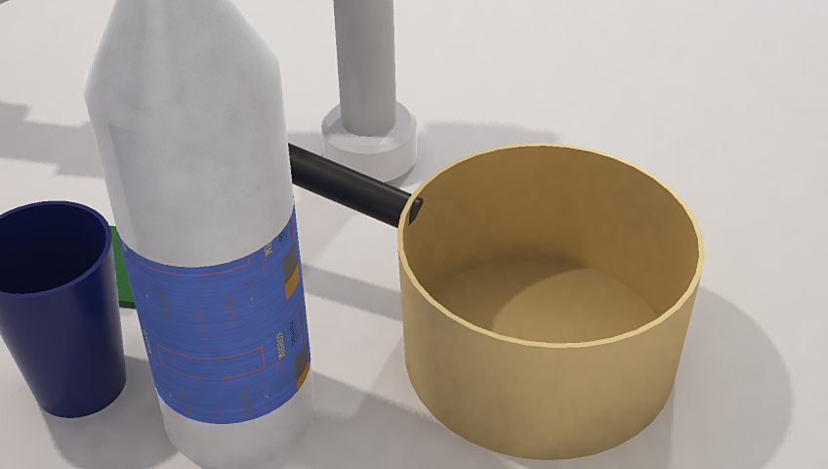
depth of the spot at x=31, y=72
Approx. 0.939 m
depth of the cup located at x=65, y=319
Approx. 0.607 m
depth of the spot at x=84, y=217
Approx. 0.643 m
